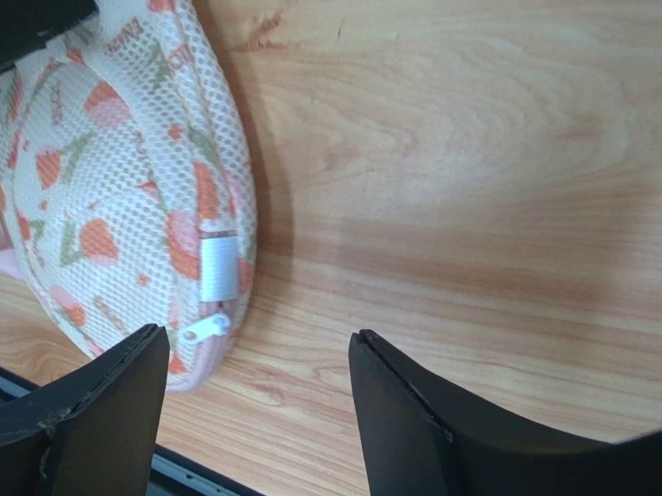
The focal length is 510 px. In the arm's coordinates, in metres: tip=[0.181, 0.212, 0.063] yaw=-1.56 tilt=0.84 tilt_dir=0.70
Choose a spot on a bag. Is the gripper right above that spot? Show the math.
Bag: pixel (114, 141)
Spot straight below the gripper: (344, 296)
Gap right in the picture ≈ -0.090 m
Gap up in the picture ≈ 0.057 m
Picture right, in the arm's axes = (cos(yaw), sin(yaw)) = (cos(-1.56), sin(-1.56)) = (0.011, -1.000)
Picture up, in the arm's axes = (-sin(yaw), cos(yaw)) = (1.000, 0.011)
Move = gap right · picture right + gap up · picture up = -0.090 · (0.011, -1.000) + 0.057 · (1.000, 0.011) = (0.056, 0.091) m
New position = tip + move = (0.181, 0.212) + (0.056, 0.091) = (0.237, 0.303) m
Distance to move = √(0.056² + 0.091²) = 0.107 m
Lined up (within 0.02 m)? 0.107 ≥ 0.02, so no
